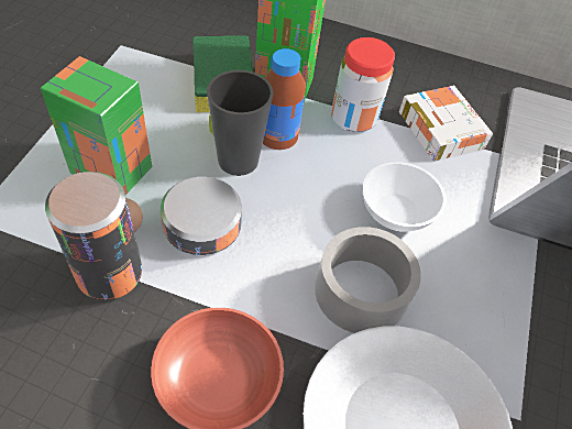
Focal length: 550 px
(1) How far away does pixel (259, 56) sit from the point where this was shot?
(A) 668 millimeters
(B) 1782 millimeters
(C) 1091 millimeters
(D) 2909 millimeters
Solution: (A) 668 millimeters
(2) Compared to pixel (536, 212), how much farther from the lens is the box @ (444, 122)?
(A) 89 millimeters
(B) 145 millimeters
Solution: (B) 145 millimeters
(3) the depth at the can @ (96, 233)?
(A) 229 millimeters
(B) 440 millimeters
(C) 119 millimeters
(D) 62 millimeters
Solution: (B) 440 millimeters
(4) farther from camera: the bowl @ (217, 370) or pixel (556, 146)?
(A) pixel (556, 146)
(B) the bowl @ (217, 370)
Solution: (A) pixel (556, 146)
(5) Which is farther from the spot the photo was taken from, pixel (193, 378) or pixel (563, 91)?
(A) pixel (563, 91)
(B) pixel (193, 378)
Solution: (A) pixel (563, 91)
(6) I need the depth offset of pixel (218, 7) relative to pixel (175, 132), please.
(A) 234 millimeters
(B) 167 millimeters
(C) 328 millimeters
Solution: (B) 167 millimeters
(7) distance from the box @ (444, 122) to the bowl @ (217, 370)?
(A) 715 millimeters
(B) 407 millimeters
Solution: (B) 407 millimeters
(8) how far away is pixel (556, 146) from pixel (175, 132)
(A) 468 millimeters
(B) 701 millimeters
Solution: (A) 468 millimeters
